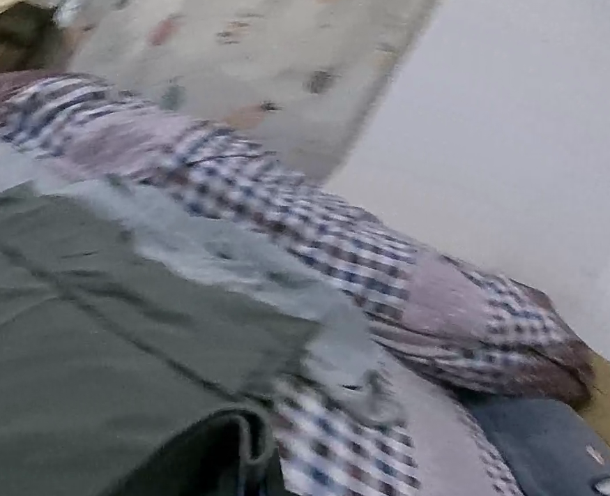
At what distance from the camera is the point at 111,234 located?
0.605m

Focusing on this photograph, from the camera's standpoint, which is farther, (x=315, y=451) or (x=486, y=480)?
(x=486, y=480)

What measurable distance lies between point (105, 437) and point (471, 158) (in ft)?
4.792

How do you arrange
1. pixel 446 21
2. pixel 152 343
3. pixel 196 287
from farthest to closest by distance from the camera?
pixel 446 21
pixel 196 287
pixel 152 343

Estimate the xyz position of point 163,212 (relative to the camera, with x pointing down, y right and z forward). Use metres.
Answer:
(-0.080, -0.283, 0.843)

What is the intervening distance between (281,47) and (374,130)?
1.408 feet

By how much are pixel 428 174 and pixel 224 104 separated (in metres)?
0.721

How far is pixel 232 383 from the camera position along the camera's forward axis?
0.401 meters

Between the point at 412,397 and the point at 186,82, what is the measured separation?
4.047 feet

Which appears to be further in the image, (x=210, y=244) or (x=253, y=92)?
(x=253, y=92)

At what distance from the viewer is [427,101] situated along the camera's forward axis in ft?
4.612

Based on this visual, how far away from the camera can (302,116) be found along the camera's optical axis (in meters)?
1.414

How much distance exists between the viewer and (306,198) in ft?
3.509

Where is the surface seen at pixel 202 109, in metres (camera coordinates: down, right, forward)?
(-0.491, -0.334, 1.411)

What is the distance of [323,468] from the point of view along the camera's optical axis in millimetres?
396

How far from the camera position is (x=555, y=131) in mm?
1396

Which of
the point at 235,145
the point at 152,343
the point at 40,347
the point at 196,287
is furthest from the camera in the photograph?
the point at 235,145

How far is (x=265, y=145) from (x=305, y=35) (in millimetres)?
436

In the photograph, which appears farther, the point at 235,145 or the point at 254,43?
the point at 254,43

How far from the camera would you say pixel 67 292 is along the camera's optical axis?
0.369 metres

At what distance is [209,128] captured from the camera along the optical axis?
109.5cm

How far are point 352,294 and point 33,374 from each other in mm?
778

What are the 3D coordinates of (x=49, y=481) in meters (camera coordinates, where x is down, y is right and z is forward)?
(0.114, -0.130, 0.166)
